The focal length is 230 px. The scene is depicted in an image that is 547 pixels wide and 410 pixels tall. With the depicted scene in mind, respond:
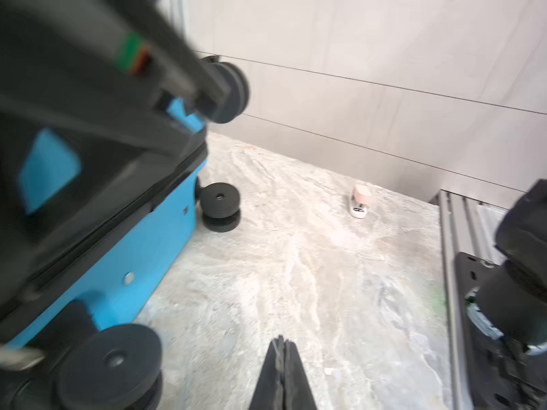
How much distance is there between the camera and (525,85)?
0.389 metres

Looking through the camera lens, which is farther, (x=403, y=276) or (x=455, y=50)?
(x=455, y=50)

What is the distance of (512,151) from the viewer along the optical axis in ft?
1.407

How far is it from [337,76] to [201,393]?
1.863 feet

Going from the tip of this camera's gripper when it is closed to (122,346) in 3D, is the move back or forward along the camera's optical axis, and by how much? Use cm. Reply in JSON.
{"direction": "forward", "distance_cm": 3.5}

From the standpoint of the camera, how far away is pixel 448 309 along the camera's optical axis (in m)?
0.255

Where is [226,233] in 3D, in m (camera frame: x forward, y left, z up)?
(0.330, 0.067, -0.039)

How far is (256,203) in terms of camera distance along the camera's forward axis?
397 millimetres

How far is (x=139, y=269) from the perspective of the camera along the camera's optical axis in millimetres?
212

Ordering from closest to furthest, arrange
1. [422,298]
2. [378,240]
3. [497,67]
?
[422,298] < [378,240] < [497,67]

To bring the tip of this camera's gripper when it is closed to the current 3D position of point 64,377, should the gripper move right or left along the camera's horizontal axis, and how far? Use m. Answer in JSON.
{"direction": "left", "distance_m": 0.102}

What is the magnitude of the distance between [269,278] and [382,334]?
0.434ft

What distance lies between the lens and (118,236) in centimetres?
15.3

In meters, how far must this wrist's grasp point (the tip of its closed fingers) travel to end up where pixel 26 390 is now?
0.122

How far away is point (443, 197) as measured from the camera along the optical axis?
0.474m

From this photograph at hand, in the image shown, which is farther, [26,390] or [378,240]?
[378,240]

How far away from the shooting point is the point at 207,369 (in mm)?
190

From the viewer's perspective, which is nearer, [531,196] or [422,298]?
[531,196]

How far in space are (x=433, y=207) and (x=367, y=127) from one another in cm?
21.7

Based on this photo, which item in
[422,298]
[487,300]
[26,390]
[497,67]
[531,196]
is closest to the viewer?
[26,390]

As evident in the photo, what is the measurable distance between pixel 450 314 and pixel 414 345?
67mm

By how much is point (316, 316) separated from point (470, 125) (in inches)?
18.55

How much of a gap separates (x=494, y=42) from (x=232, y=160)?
1.656ft

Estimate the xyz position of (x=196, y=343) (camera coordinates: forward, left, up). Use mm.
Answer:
(207, 71, -120)

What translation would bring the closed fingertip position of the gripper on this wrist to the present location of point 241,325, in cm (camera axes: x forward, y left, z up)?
(13.3, 3.3, -5.6)

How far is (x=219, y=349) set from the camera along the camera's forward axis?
20.5cm

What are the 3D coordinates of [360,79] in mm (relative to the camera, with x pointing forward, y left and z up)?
(502, -187, 250)
